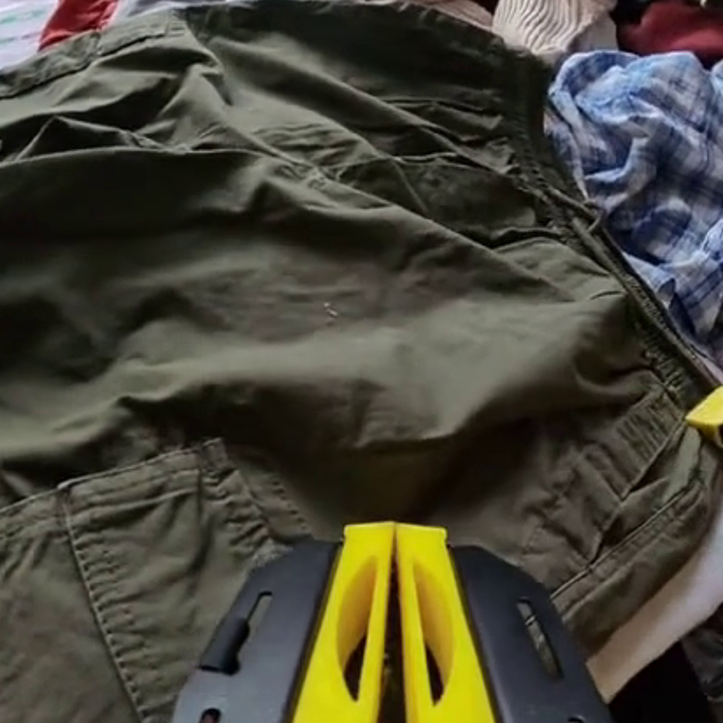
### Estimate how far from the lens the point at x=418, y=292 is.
27.2 cm

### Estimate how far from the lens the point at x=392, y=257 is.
28.1 cm

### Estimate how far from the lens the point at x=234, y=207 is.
27.0 cm

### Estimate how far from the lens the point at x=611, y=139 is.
43.8 cm

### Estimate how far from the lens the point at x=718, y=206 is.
42.2 cm

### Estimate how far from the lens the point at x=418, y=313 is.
26.0 cm

